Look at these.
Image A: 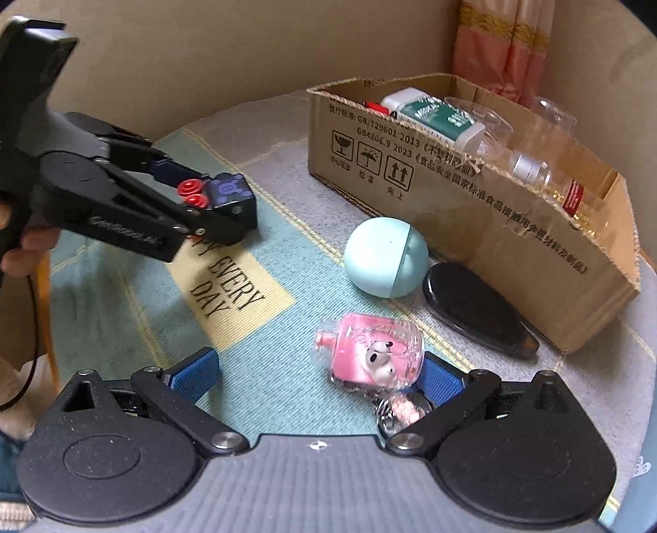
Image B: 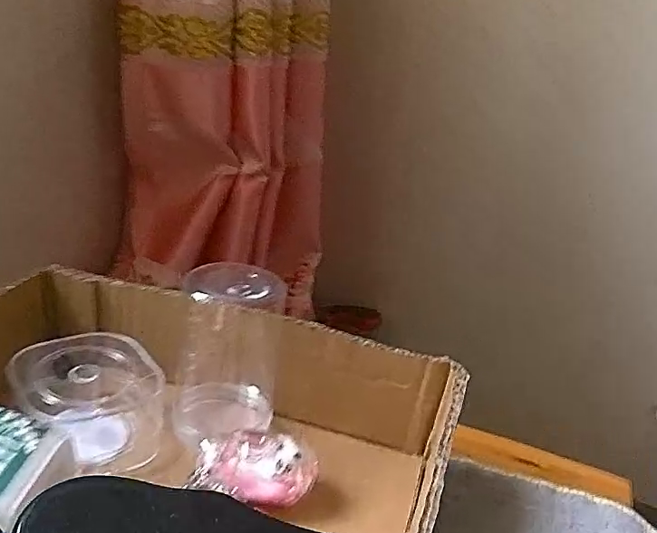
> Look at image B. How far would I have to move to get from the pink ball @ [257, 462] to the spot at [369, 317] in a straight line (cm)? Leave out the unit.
80.8
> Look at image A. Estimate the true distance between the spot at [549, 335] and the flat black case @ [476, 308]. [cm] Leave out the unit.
5.8
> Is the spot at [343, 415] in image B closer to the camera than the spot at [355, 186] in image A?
no
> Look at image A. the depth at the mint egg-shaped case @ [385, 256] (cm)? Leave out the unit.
17.2
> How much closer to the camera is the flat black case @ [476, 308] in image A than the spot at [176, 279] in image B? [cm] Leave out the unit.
60.1
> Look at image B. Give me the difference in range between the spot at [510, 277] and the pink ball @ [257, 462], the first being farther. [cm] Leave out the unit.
74.2
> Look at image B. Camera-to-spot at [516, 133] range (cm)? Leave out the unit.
95.9
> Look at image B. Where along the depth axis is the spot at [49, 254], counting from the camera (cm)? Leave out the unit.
75.0
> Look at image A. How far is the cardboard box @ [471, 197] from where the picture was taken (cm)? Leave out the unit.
15.1
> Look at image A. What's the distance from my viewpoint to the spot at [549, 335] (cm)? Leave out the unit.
15.1
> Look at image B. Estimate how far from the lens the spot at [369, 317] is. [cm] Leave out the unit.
109.8
